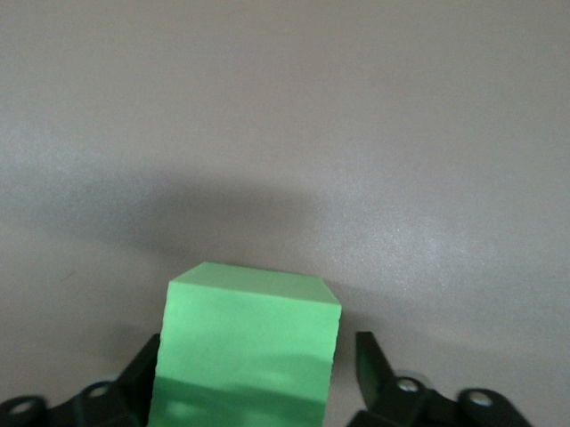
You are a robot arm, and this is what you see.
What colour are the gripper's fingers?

Black

Could you tell me how far apart the point at (496, 96) and the green block at (245, 357) really are? Round it.

about 0.18 m

Work out how far the green block at (245, 357) is from the camera's viewpoint. Round it.

about 0.11 m

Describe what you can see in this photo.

A light green block sits between two black gripper fingers at the bottom of the view. Behind it is a plain greyish surface with a soft sheen and some blurry shadows. Nothing else is on the surface.

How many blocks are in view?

There is one block in view.

